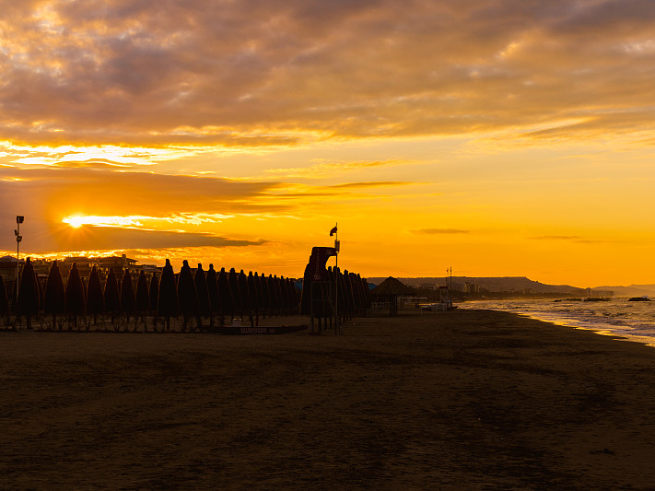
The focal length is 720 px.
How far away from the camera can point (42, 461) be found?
8.72 m

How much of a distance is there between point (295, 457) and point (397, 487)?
1.85 meters

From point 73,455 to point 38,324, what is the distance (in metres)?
43.3

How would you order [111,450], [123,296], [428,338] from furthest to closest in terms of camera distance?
[123,296] > [428,338] > [111,450]

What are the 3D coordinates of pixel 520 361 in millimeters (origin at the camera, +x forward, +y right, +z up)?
(23194, 6178, -3729)

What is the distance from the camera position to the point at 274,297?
60.6m

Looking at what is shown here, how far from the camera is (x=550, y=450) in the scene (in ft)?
32.5

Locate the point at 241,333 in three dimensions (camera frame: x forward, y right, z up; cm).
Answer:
(3560, -424, -434)

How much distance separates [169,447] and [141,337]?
24.2m

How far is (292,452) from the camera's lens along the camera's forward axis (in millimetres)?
9440

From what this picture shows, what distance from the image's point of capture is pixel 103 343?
28600mm

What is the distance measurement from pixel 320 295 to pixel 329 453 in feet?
108

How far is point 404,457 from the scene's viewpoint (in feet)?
30.4

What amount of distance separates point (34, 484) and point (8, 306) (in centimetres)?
3862

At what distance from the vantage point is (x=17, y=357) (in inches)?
837

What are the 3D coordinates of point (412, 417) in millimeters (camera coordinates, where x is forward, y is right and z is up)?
(12239, 1438, -2925)

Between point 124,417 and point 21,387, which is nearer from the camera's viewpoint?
point 124,417

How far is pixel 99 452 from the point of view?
9242mm

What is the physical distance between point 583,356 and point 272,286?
127 feet

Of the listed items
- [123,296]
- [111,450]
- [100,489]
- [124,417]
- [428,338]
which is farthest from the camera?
[123,296]

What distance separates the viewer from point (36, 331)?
3842 centimetres

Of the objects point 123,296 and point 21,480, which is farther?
point 123,296

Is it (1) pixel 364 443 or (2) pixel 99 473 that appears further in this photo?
(1) pixel 364 443
